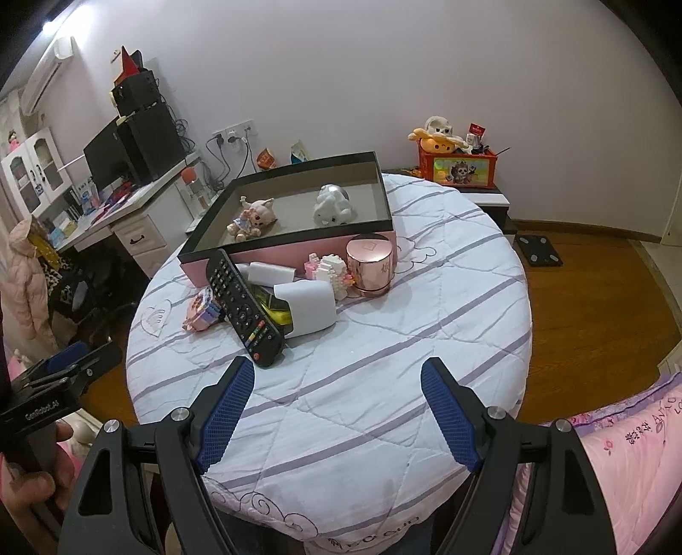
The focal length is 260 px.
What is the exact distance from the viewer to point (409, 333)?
23.3cm

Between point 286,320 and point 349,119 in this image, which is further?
point 349,119

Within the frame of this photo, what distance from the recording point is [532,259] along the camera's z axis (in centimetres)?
112.5

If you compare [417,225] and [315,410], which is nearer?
[315,410]

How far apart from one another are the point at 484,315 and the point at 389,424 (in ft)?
0.45

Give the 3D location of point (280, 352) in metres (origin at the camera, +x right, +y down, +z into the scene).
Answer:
(-0.052, 0.056, 0.241)

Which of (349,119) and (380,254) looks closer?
(380,254)

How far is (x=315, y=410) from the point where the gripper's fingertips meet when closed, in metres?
0.10

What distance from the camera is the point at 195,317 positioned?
270mm

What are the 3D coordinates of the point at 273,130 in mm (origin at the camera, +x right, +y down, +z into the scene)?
(-308, -795, 1090)

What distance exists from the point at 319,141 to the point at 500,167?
94.7 cm

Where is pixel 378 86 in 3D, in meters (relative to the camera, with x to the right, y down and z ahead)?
(0.187, -0.909, 0.890)

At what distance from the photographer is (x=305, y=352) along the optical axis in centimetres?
24.2

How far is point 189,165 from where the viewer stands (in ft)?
3.63

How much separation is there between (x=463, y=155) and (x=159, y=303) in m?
1.10

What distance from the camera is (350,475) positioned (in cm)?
16.0

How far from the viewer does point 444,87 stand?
0.83 meters

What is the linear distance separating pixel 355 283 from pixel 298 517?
8.89 inches

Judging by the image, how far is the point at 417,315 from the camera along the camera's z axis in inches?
9.66

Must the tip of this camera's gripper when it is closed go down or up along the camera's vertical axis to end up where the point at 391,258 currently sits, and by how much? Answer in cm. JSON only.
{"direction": "up", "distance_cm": 7.0}

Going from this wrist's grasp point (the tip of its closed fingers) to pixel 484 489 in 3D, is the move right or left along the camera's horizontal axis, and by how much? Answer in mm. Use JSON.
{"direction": "right", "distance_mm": 35}

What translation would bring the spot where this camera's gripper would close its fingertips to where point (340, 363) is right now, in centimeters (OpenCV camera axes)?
(0.3, 2.5, 9.7)

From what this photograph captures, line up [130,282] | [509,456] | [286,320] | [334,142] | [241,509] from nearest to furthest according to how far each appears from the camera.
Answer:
1. [509,456]
2. [241,509]
3. [286,320]
4. [334,142]
5. [130,282]

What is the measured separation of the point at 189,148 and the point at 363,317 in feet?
4.81

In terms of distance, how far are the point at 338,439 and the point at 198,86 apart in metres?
1.51

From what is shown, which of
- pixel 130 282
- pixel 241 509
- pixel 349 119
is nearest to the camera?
pixel 241 509

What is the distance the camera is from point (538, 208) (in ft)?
3.87
